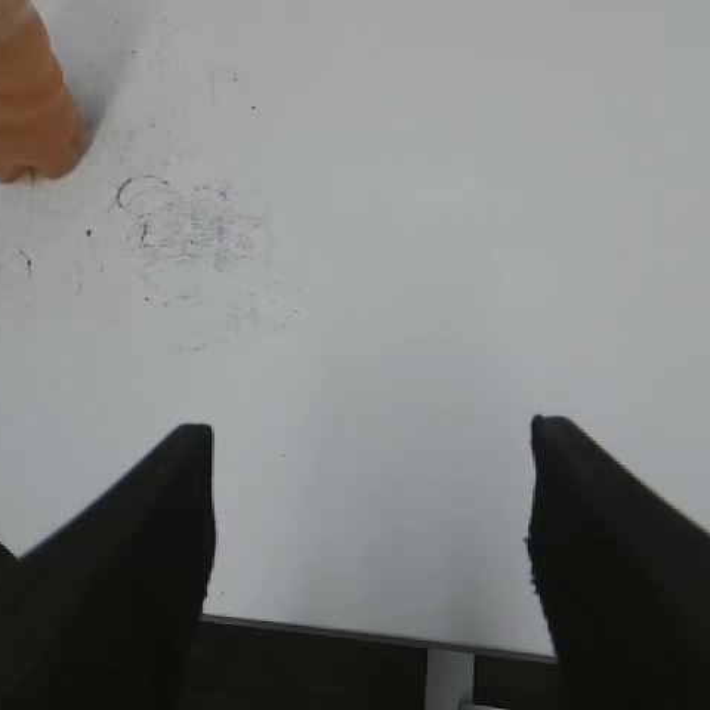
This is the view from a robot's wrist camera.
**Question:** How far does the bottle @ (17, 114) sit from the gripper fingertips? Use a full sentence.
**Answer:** The bottle @ (17, 114) sits 336 mm from the gripper's fingertips.

